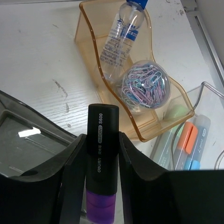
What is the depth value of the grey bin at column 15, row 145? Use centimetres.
20 cm
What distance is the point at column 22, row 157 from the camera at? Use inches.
8 in
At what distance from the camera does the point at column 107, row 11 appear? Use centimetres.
22 cm
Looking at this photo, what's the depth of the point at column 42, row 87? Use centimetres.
22 cm
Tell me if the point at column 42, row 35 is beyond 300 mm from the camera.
no
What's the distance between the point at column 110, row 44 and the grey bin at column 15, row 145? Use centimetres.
16 cm
